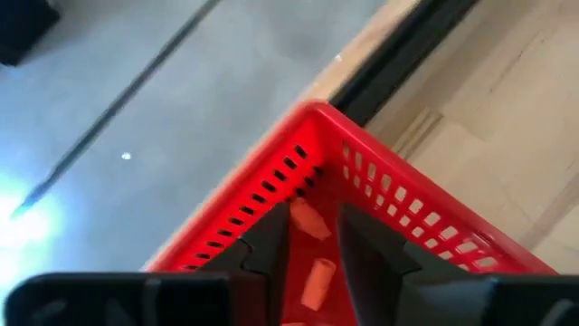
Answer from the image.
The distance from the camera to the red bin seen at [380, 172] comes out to four inches.
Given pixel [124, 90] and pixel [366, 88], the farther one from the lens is pixel [124, 90].
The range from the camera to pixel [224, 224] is five inches.
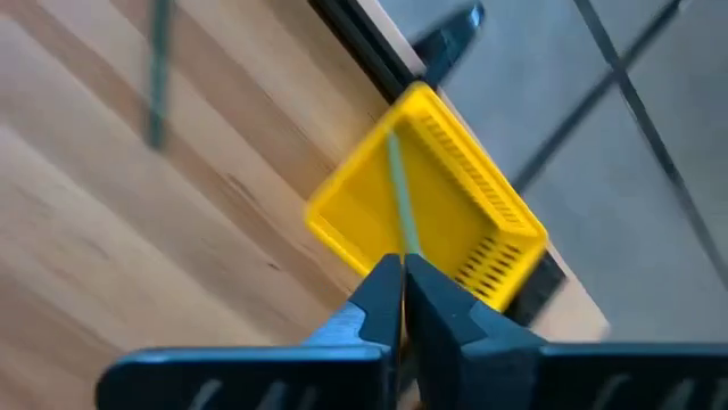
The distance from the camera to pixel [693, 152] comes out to sixty-eight inches.
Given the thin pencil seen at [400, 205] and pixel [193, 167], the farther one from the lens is the thin pencil seen at [400, 205].
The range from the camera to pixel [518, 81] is fifty inches.
